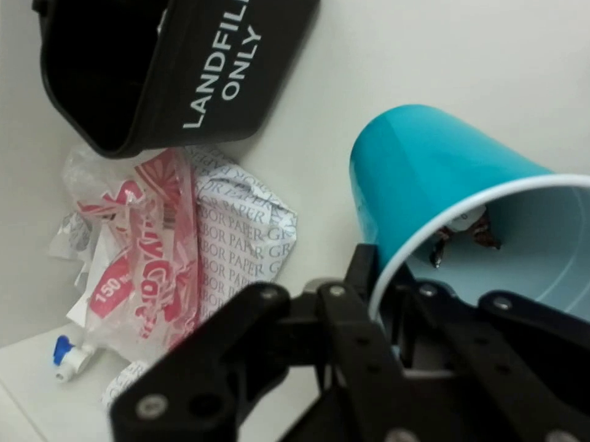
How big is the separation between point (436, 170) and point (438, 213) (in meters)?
0.02

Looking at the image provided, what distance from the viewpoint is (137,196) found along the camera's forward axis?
395mm

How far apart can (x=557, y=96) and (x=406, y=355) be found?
0.26m

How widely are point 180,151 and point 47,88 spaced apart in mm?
120

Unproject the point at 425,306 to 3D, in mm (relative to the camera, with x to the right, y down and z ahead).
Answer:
(34, 22, 118)

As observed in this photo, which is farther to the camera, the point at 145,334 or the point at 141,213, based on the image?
the point at 145,334

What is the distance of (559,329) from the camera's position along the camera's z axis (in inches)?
4.22

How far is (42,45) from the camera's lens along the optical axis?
0.37 m

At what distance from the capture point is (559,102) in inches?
12.07

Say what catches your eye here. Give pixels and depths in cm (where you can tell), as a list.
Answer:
- black bin [222,74]: 34.6 cm
- wrapped candy [466,223]
- red-printed plastic bag [142,263]: 43.9 cm

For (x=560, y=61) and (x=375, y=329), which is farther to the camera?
(x=560, y=61)

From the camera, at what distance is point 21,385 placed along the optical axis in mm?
603

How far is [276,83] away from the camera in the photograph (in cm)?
40.7

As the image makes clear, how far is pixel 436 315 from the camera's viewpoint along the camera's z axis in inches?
4.42

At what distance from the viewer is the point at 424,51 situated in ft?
1.15

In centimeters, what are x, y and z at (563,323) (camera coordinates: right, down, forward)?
(6.4, 2.5, 10.9)

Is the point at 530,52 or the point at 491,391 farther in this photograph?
the point at 530,52

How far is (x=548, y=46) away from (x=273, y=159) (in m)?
0.25
